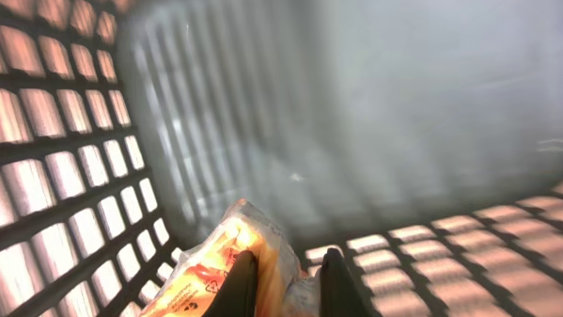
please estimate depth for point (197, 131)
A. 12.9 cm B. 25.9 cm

B

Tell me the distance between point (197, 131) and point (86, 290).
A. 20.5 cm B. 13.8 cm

B

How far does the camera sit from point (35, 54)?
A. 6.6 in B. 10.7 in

A

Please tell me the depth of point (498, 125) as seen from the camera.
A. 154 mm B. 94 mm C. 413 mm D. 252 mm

D

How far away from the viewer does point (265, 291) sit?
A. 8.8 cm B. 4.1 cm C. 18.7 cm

A

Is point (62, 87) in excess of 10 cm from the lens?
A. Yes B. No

A

